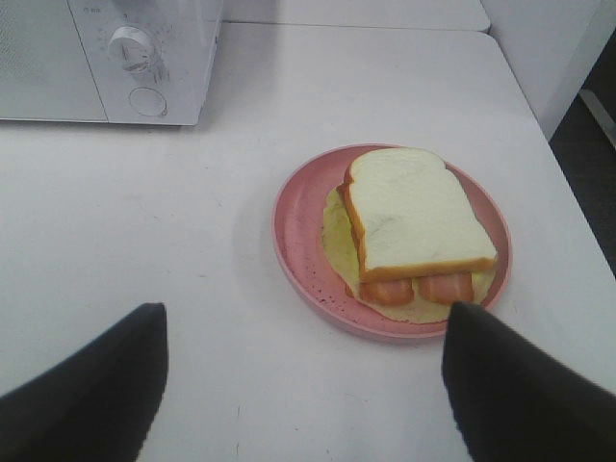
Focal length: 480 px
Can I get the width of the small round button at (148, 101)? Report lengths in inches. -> Somewhere near 1.4 inches.
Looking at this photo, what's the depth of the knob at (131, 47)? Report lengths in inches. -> The camera is 16.7 inches from the knob at (131, 47).
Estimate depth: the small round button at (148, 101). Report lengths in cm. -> Somewhere near 48.8 centimetres.
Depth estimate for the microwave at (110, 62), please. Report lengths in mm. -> About 454 millimetres from the camera.
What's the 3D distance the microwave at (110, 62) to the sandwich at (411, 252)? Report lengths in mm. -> Close to 326 millimetres.
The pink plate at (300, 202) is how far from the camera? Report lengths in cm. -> 45.4 centimetres or so.
